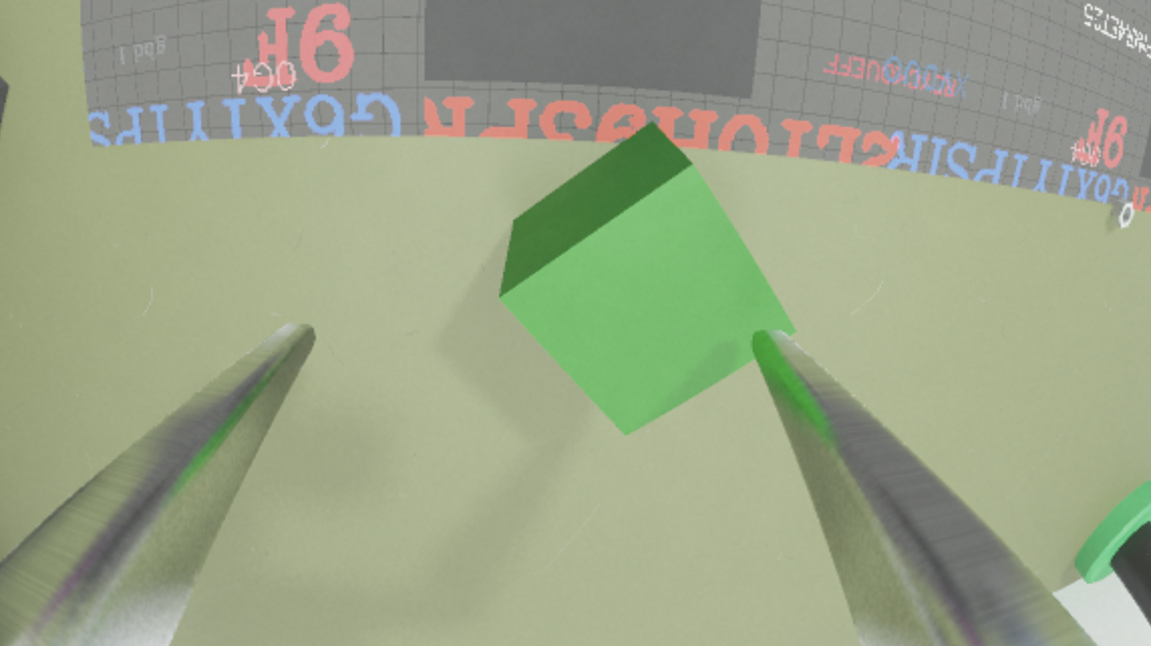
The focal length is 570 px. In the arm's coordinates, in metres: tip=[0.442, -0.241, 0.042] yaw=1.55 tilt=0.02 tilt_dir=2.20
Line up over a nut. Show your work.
Nut: at (1121, 212)
Where the gripper would land: (530, 321)
Error right in the image ≈ 0.213 m
Error up in the image ≈ 0.015 m
Image right, in the arm's axes = (cos(yaw), sin(yaw)) = (cos(1.55), sin(1.55)) = (0.021, 1.000)
Image up, in the arm's axes = (-sin(yaw), cos(yaw)) = (-1.000, 0.021)
Move = error right × image right + error up × image up = 0.213 × (0.021, 1.000) + 0.015 × (-1.000, 0.021) = (-0.011, 0.213) m
Target = tip + move = (0.442, -0.241) + (-0.011, 0.213) = (0.431, -0.028) m
Distance to move = √((-0.011)² + 0.213²) = 0.213 m
Lined up to begin with (within 0.02 m)? 0.213 ≥ 0.02, so no
